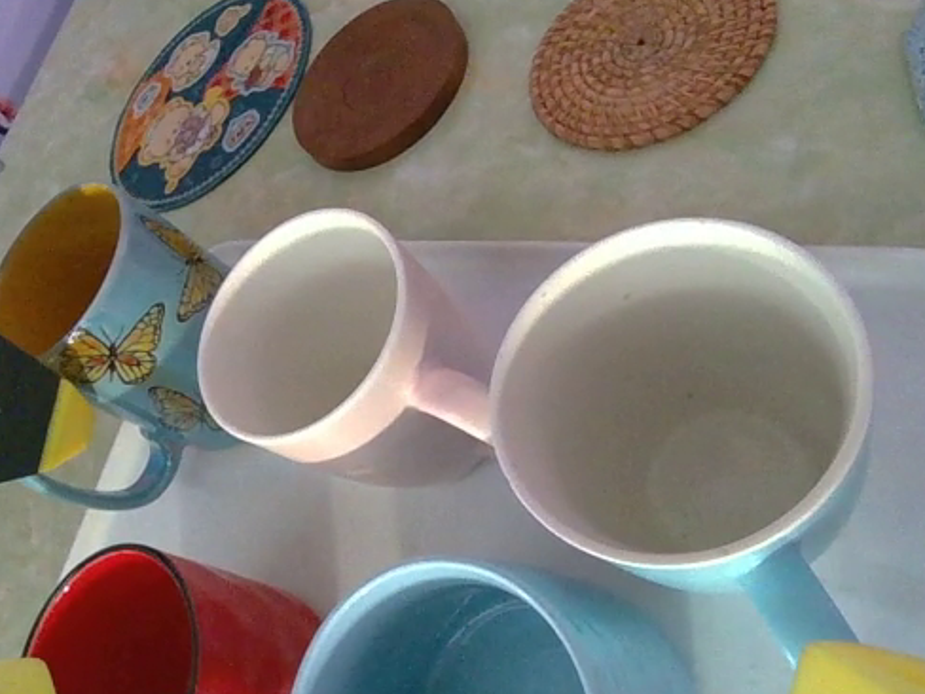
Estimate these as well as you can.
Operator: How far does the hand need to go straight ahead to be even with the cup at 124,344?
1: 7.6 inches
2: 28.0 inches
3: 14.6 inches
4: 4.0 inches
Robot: 1
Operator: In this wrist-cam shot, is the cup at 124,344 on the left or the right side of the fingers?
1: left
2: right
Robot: 1
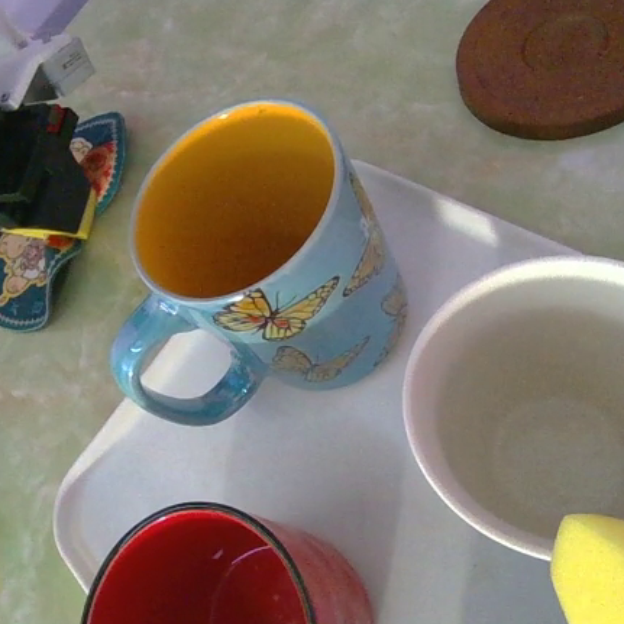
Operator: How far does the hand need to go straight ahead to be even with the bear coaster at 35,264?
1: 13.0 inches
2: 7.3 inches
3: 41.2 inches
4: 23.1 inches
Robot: 1
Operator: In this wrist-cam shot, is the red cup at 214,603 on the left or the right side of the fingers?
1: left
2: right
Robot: 1
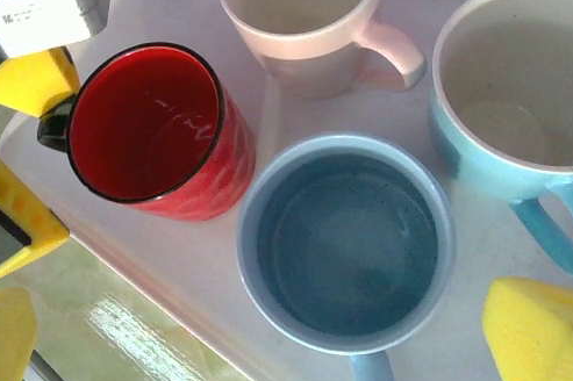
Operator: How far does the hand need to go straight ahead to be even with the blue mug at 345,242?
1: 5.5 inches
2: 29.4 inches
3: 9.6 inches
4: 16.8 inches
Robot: 1
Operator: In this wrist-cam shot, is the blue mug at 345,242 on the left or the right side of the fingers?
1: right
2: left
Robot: 1
